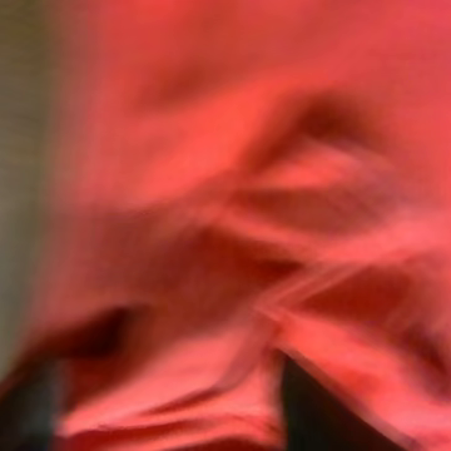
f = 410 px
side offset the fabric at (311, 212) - Right: 5.7cm
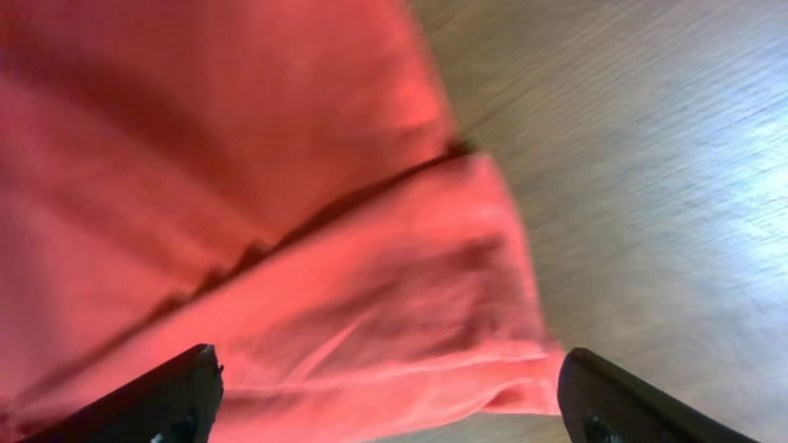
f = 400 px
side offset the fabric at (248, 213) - Left: 6.8cm
